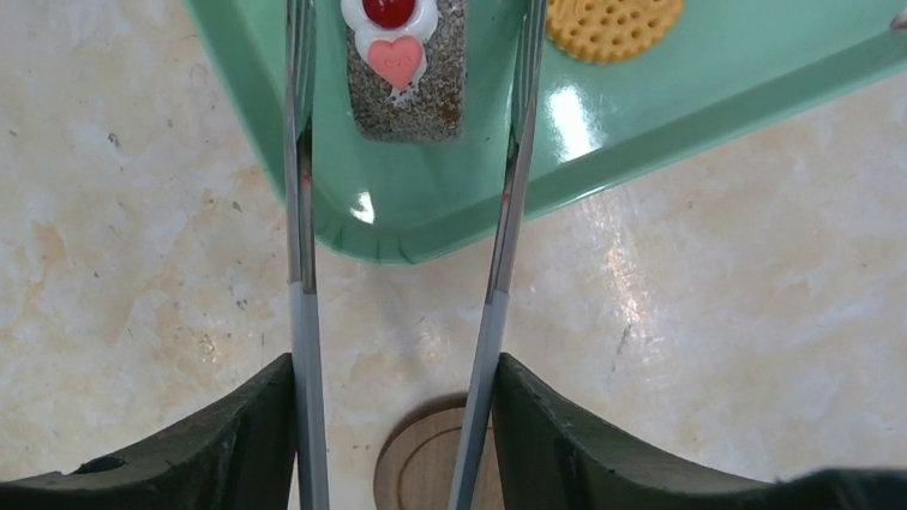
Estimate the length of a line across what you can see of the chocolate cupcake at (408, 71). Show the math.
True size ~ 3.2 cm
Endpoints: (347, 71), (464, 71)
Apparent size = 464 - 347 = 117 px
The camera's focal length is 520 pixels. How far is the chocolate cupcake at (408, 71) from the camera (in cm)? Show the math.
Depth = focal length * true size / apparent size = 520 * 3.2 / 117 = 14.2 cm
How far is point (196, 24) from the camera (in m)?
0.18
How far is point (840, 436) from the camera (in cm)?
21.0
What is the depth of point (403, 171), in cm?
19.8
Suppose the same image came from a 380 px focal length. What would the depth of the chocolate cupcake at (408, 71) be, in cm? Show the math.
Depth = focal length * true size / apparent size = 380 * 3.2 / 117 = 10.4 cm
